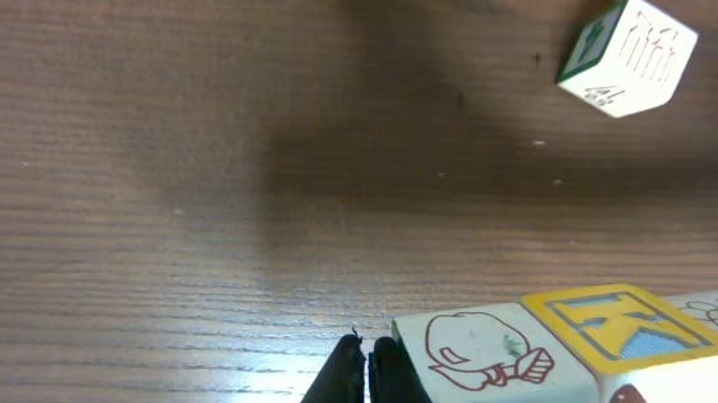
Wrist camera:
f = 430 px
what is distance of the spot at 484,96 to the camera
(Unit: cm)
Roughly 17.3cm.
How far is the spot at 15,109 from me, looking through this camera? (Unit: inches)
Estimated at 6.0in.
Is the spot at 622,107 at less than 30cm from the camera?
yep
